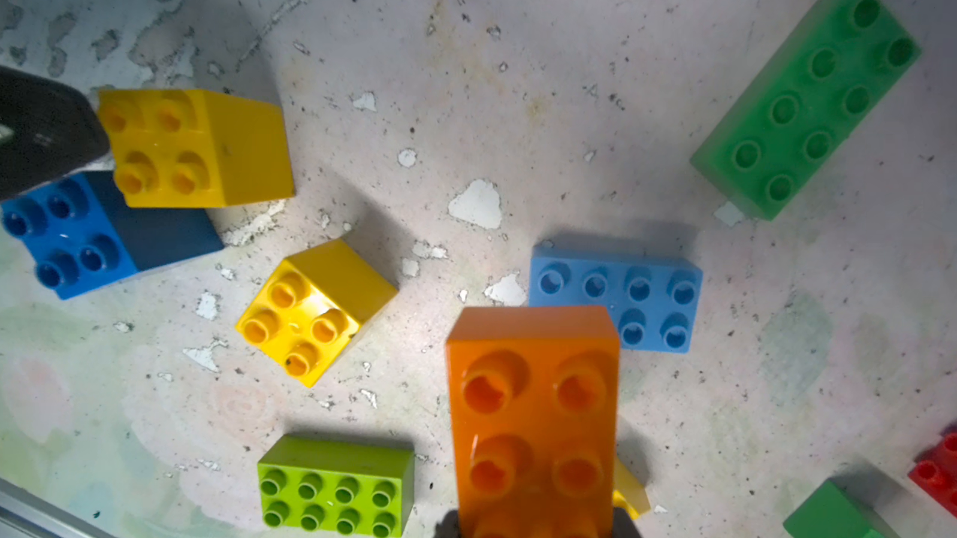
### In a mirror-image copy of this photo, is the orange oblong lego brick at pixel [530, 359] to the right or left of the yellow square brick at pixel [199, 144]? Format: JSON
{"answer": "left"}

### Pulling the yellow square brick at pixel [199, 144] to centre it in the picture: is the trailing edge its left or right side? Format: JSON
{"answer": "left"}

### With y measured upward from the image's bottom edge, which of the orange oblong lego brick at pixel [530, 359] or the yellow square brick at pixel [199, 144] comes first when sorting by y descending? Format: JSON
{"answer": "the yellow square brick"}

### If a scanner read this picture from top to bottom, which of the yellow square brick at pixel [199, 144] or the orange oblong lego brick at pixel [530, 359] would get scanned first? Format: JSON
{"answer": "the yellow square brick"}

